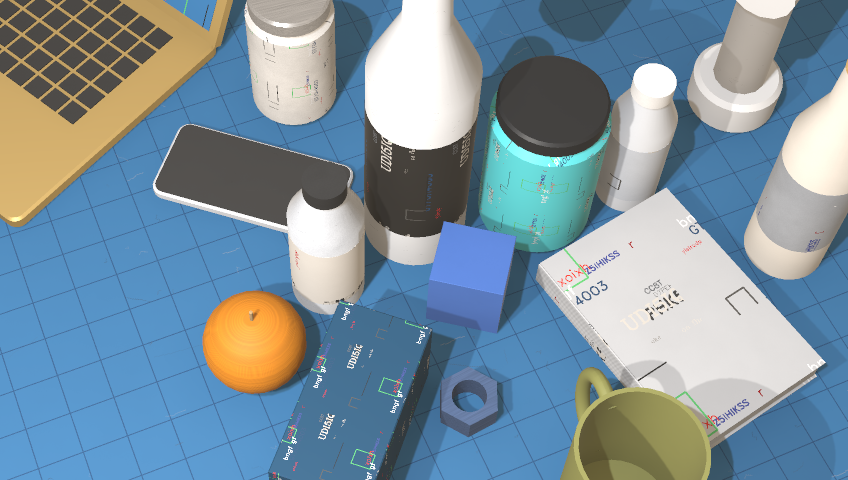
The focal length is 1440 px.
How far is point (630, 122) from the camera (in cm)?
101.2
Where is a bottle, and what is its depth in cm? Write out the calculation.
Position in the image: (326, 239)
Opposite edges: (288, 237), (364, 237)
Span in pixels = 364 − 288 = 76 px
Real span ≈ 5.1 cm
Depth = focal length × real span ÷ span in pixels = 1440 × 5.1 ÷ 76 = 96.6 cm
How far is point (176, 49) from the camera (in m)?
1.144
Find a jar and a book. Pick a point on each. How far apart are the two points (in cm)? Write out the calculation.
Jar: pixel (544, 152), depth ≈ 96.3 cm
Book: pixel (679, 316), depth ≈ 102.4 cm
Offset in the image plane ≈ 15.2 cm
Depth offset = 102.4 − 96.3 = 6.1 cm
Distance = √(offset in the image plane² + depth offset²) = √(15.2² + 6.1²) = 16.4 cm
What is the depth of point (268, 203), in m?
1.077
